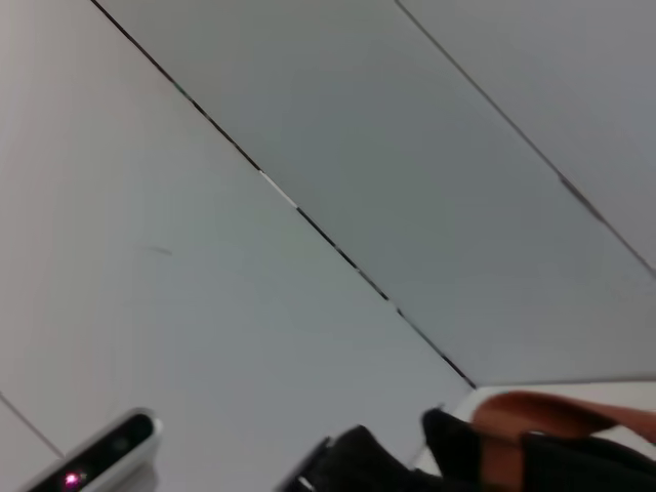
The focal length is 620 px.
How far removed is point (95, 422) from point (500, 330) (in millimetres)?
485

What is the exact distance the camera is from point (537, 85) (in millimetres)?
461

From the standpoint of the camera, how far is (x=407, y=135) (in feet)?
1.979

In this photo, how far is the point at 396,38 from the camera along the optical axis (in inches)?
20.85

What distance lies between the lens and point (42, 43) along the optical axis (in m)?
0.798

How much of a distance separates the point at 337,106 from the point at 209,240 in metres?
0.272

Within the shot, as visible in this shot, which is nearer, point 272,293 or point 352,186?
point 352,186

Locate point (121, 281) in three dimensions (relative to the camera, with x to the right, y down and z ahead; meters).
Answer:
(-0.263, 0.042, 0.769)

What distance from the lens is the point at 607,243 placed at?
20.66 inches

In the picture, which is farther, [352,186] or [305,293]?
[305,293]

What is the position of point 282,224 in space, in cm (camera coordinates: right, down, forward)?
(-7.2, -3.1, 84.4)

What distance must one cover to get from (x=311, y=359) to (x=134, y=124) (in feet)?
1.259

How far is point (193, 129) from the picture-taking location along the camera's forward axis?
0.834 meters

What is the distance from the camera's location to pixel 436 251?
707 mm

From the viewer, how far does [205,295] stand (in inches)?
31.30

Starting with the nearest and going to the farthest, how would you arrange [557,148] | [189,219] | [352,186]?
[557,148] → [352,186] → [189,219]

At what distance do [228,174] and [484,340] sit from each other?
1.303 feet

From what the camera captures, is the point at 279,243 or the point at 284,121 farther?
the point at 279,243

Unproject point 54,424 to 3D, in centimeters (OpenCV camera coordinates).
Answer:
(-32.1, 20.3, 71.8)

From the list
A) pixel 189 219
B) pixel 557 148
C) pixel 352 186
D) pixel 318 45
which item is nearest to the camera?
pixel 557 148

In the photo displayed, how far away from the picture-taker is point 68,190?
772 millimetres

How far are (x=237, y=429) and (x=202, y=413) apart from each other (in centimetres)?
4.8

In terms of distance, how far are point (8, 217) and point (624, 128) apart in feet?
2.191
